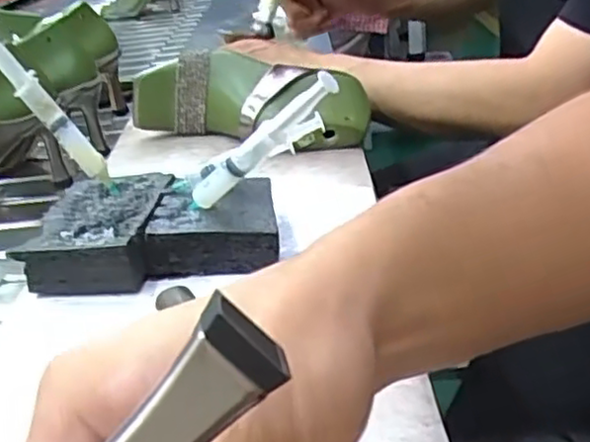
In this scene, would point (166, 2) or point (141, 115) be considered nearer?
point (141, 115)

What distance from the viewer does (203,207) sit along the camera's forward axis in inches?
19.11

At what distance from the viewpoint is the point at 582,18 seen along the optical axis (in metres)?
0.66

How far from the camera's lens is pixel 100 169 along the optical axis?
1.733 ft

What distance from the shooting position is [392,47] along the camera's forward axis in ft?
9.30

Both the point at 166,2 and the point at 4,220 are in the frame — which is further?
the point at 166,2

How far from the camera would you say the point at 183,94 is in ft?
2.33

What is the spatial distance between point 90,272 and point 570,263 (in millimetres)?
290

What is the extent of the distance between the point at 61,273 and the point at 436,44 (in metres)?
2.43

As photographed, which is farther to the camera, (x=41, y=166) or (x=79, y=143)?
(x=41, y=166)

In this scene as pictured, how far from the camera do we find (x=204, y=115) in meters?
0.73

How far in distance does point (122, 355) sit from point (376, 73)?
1.913 ft

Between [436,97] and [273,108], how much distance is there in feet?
0.54

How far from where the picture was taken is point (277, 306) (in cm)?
19.6

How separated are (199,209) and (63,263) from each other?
0.318ft

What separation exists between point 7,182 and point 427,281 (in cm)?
69.7

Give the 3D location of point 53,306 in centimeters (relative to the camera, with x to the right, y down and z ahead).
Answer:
(-15.8, 5.6, 45.8)

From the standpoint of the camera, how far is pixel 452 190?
0.26 m

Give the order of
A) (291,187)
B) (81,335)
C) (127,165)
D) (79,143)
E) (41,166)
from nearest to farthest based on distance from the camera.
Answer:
(81,335), (79,143), (291,187), (127,165), (41,166)

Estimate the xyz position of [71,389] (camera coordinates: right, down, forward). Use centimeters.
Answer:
(-6.1, 4.6, 18.9)

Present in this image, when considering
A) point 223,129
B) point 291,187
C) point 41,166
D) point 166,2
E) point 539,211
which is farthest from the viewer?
point 166,2

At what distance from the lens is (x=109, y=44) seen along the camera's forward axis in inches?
39.80

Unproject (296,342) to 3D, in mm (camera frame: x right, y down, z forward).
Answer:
(0, 32, 189)
